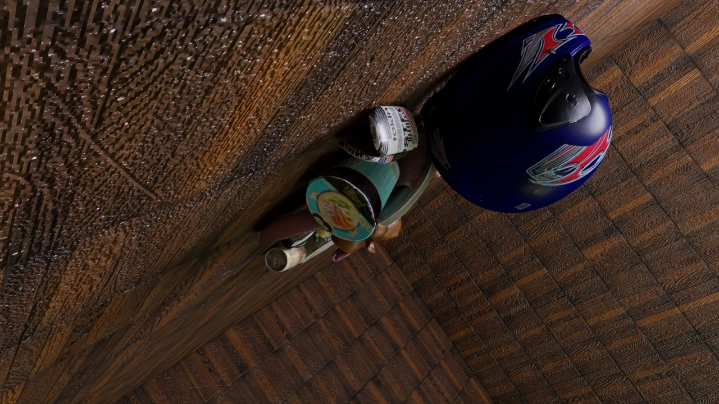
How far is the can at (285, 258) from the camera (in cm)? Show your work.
Edges: (266, 266), (304, 248)
True size ≈ 9.5 cm
Size in pixels = √((304 - 266)² + (266 - 248)²) = 42 px
Focal length ≈ 520 px
Distance = focal length · true size / size in pixels = 520 · 9.5 / 42 = 117.6 cm
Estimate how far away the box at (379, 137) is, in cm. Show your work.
Edges: (339, 140), (418, 140)
True size ≈ 10.5 cm
Size in pixels = 418 - 339 = 79 px
Distance = focal length · true size / size in pixels = 520 · 10.5 / 79 = 69.1 cm
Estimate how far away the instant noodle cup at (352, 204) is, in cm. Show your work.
Edges: (306, 191), (392, 191)
True size ≈ 12.5 cm
Size in pixels = 392 - 306 = 86 px
Distance = focal length · true size / size in pixels = 520 · 12.5 / 86 = 75.6 cm
